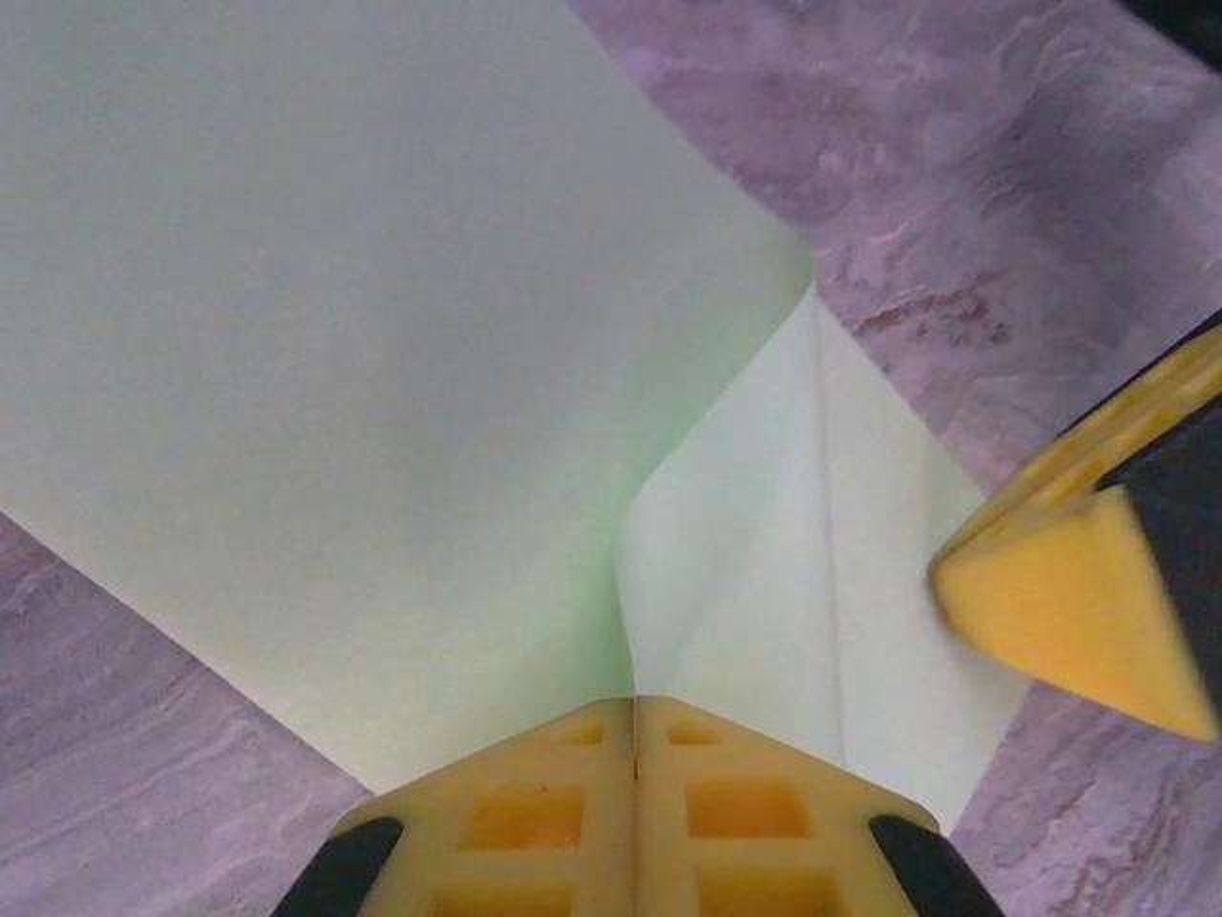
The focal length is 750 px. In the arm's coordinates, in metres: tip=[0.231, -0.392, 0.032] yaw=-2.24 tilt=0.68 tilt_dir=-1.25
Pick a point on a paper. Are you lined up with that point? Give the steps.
Paper: pixel (382, 363)
Where the gripper would land if lowered vertically: (592, 719)
Error right in the image ≈ -0.030 m
Error up in the image ≈ 0.048 m
Image right, in the arm's axes = (cos(yaw), sin(yaw)) = (cos(-2.24), sin(-2.24)) = (-0.620, -0.784)
Image up, in the arm's axes = (-sin(yaw), cos(yaw)) = (0.784, -0.620)
Move = error right · image right + error up · image up = -0.030 · (-0.620, -0.784) + 0.048 · (0.784, -0.620) = (0.056, -0.006) m
New position = tip + move = (0.231, -0.392) + (0.056, -0.006) = (0.287, -0.398) m
Distance to move = √(0.056² + (-0.006)²) = 0.056 m
Lined up (within 0.02 m)? 0.056 ≥ 0.02, so no
